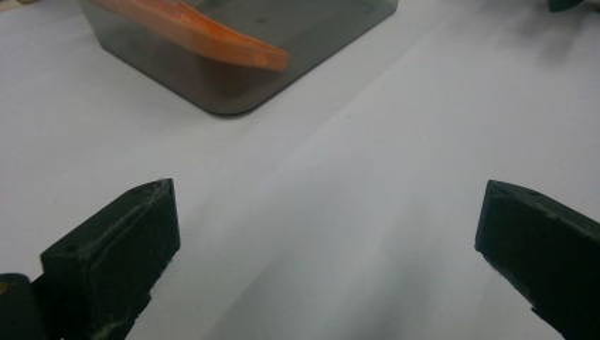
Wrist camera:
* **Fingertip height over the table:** 0.033m
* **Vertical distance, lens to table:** 0.123m
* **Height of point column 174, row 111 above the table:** 0.000m
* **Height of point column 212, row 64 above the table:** 0.036m
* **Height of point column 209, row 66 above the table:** 0.034m
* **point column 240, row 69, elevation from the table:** 0.030m
